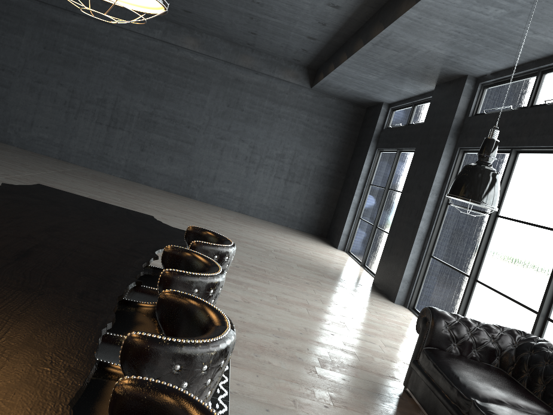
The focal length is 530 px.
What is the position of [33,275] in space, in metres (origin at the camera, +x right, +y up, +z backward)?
(-0.92, -0.26, -2.02)

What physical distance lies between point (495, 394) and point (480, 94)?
562 centimetres

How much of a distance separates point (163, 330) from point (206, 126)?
12959 mm

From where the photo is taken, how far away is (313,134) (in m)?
14.6

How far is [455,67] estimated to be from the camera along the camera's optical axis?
8.15 metres

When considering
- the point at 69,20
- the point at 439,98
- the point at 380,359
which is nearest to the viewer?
the point at 380,359

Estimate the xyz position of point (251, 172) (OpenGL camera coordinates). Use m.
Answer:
(-0.70, 0.96, -14.58)

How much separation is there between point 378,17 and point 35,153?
10.0m

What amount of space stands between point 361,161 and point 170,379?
12.5m

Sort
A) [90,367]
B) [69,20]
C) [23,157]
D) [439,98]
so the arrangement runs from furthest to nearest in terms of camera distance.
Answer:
[69,20] → [23,157] → [439,98] → [90,367]

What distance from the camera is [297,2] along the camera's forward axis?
898 centimetres

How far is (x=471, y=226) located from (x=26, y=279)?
654 cm

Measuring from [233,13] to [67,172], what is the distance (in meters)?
5.24

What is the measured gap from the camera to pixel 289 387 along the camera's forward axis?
4.07 m

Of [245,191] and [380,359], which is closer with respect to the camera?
[380,359]

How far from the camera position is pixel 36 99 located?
45.7ft

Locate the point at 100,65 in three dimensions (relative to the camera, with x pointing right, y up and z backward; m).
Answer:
(-4.67, 3.76, -13.96)

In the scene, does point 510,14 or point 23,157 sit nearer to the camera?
point 510,14

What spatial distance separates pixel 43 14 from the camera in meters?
13.7

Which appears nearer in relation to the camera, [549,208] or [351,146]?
[549,208]

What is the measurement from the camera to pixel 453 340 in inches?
182

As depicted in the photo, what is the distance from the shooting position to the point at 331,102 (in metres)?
14.6

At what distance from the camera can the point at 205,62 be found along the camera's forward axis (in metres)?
14.2
